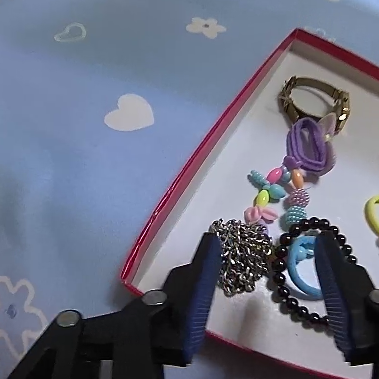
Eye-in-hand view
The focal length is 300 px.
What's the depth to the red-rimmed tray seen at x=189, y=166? Around 16.5 centimeters
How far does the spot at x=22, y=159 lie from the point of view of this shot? Around 19.1 centimeters
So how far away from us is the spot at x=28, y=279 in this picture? Around 15.1 centimeters
